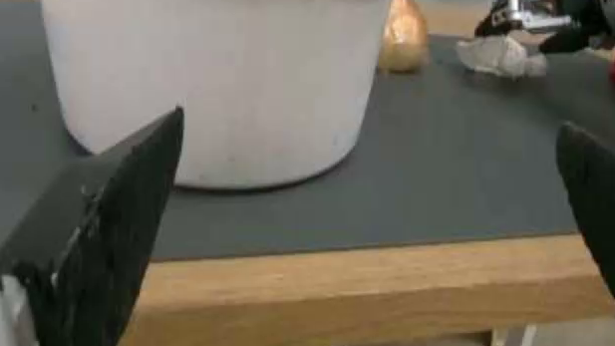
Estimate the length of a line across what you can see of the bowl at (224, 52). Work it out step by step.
Physical size ~ 17.3 cm
Edges: (45, 29), (375, 73)
Size in the image = sqrt((375 - 45)**2 + (73 - 29)**2) = 333 px
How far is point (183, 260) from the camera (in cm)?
21.0
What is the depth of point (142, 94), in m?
0.226
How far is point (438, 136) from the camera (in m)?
0.354
